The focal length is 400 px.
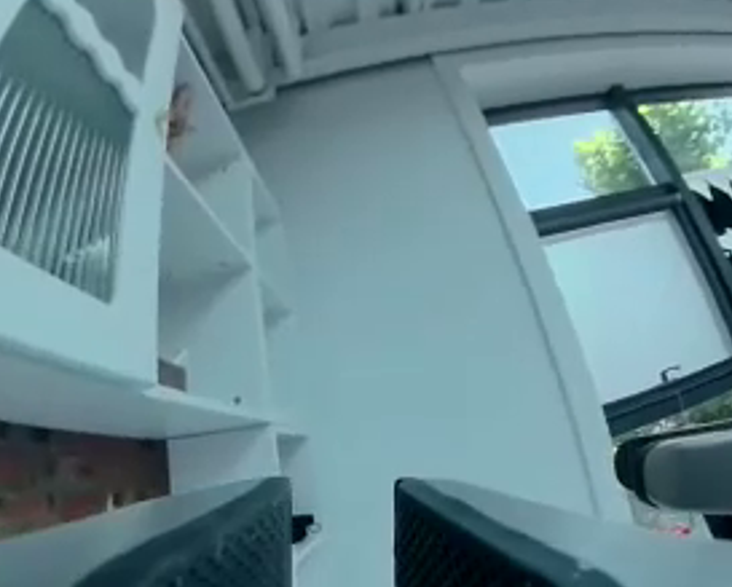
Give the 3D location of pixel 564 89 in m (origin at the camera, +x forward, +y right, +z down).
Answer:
(1.868, 1.044, -1.054)

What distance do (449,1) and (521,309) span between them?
148.4 centimetres

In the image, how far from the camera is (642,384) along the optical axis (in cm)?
140.6

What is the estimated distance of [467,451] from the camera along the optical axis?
1069 mm

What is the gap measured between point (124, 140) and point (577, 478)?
1265mm

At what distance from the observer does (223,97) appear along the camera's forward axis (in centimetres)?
144.0

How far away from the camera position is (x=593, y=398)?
110.0cm

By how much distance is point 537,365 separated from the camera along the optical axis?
1.150 m

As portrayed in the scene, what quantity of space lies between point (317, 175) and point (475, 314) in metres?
0.770

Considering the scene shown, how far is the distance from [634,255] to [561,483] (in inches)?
43.81

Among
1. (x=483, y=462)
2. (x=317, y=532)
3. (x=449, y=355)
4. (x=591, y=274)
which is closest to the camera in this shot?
(x=317, y=532)

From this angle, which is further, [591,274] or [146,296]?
[591,274]

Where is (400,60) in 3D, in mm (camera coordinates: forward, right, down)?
(1717, 170, -1083)

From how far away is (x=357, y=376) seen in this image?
45.99 inches

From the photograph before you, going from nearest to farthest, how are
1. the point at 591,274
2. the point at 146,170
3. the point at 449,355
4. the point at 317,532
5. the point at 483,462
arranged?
1. the point at 146,170
2. the point at 317,532
3. the point at 483,462
4. the point at 449,355
5. the point at 591,274

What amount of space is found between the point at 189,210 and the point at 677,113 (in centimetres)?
257.0

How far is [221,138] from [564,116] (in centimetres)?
185.0

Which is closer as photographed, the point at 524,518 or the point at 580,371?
the point at 524,518

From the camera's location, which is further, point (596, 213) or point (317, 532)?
point (596, 213)

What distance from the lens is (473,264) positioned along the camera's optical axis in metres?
1.290

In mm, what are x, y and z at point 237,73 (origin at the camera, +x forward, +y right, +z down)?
(1383, -487, -844)

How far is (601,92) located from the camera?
1908 millimetres

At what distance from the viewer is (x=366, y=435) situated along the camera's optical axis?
1.101 m
